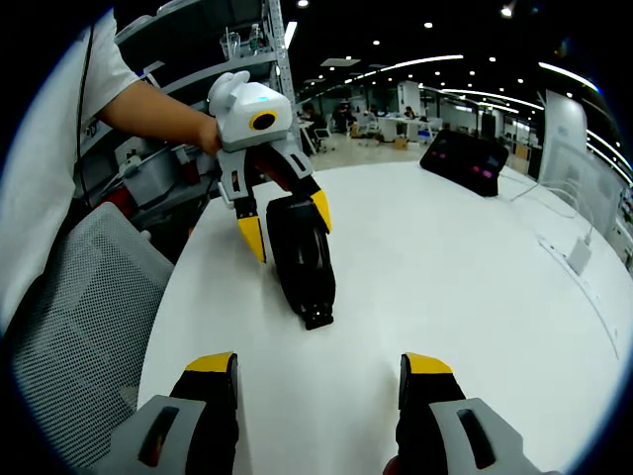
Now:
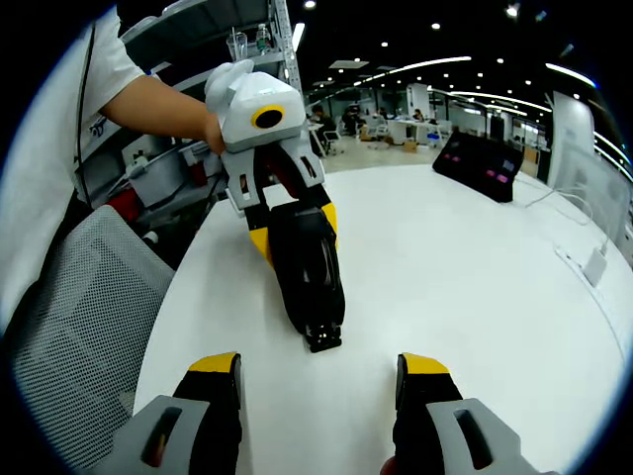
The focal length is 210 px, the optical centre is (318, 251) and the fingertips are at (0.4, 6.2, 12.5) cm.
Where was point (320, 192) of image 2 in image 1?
[310, 184]
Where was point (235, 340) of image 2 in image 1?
[234, 330]
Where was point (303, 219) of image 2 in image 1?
[297, 210]
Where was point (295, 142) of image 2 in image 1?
[284, 143]
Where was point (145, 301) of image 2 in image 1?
[147, 293]
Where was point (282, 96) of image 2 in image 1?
[275, 102]
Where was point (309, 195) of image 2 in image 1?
[303, 192]
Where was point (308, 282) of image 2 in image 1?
[302, 264]
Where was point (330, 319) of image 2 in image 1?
[323, 299]
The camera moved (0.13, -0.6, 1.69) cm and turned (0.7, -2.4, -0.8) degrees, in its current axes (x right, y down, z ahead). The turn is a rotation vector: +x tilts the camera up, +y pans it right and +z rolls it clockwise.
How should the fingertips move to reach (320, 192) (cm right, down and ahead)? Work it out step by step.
In image 1: (310, 184)
Lens distortion: small
Corrected for the turn = (310, 184) rotated by (-0.7, 2.4, 0.8) degrees = (320, 187)
Parallax in y = 187 - 192 = -5 px, too small to triangulate
Depth ≈ 20.3 cm
Right of the camera = (x - centre x) * depth / focal length = (320 - 318) * 20.3 / 210 = 0.2 cm
Down from the camera = (y - centre y) * depth / focal length = (192 - 251) * 20.3 / 210 = -5.7 cm
From the fingertips = (right, down, depth) - fingertips = (0.2, -5.7, 20.3) - (0.4, 6.2, 12.5) = (-0.2, -11.9, 7.8) cm
Is that point where the fingertips would close? no
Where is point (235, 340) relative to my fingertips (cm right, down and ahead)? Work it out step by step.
In image 1: (234, 330)
Lens distortion: too large to triangulate
Depth ≈ 16.9 cm
Right of the camera ≈ -7.6 cm
Down from the camera ≈ 8.2 cm
From the fingertips = (right, down, depth) - fingertips = (-7.6, 8.2, 16.9) - (0.4, 6.2, 12.5) = (-8.0, 2.0, 4.4) cm
Is that point where the fingertips would close? no
